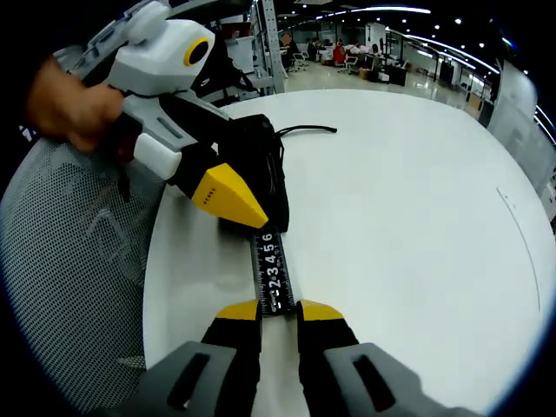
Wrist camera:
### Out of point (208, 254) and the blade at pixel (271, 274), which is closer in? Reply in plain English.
It's the blade at pixel (271, 274).

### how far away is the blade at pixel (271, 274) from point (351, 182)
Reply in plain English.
Straight line: 13.3 cm.

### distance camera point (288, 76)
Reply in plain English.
About 320.8 cm from the camera.

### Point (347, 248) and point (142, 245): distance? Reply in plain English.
approx 22.8 cm

